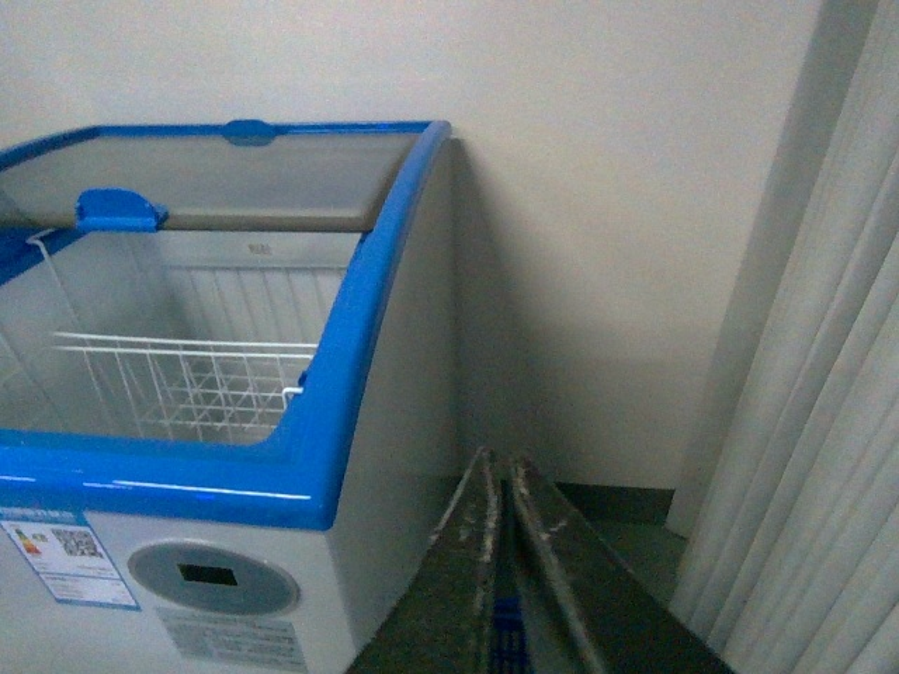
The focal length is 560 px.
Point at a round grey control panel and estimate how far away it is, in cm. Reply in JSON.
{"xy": [212, 576], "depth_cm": 34.0}
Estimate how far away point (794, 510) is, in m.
0.587
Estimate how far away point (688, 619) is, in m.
0.893
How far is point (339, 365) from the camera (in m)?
0.362
